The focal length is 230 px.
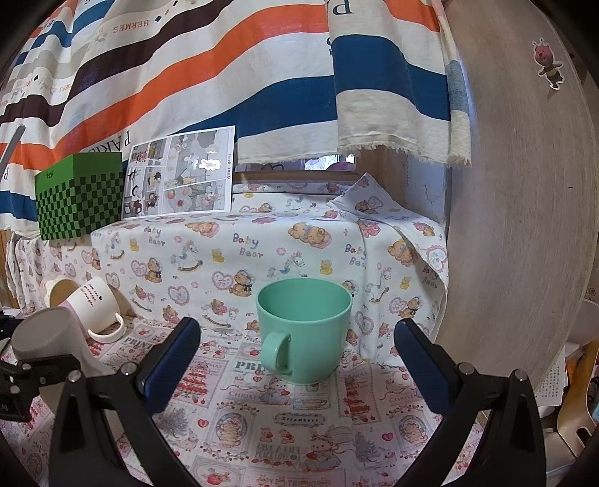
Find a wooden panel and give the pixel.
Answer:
[524,187]

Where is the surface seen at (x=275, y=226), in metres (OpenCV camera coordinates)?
(-0.026, -0.029, 0.260)

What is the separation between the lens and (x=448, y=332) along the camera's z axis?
0.229m

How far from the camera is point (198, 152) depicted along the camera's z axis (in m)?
0.347

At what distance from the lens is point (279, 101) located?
0.821ft

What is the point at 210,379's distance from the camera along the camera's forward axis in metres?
0.204

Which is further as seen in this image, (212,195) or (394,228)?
(212,195)

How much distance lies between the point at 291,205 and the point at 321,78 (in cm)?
19.6

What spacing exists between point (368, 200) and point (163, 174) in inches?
13.84

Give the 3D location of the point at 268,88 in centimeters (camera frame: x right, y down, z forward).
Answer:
(-3.8, -21.4, 24.5)

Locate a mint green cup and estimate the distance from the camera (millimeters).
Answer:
(305, 330), 174 millimeters

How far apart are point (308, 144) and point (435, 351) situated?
26.0 cm

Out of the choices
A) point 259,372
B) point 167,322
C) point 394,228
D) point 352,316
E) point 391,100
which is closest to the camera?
point 391,100

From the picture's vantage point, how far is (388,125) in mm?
157

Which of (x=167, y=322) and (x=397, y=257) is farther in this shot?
(x=167, y=322)

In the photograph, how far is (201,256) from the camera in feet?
0.879

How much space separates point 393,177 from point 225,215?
0.909 feet

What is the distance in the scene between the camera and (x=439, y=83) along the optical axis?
0.544ft

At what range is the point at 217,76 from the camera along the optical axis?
0.983 ft
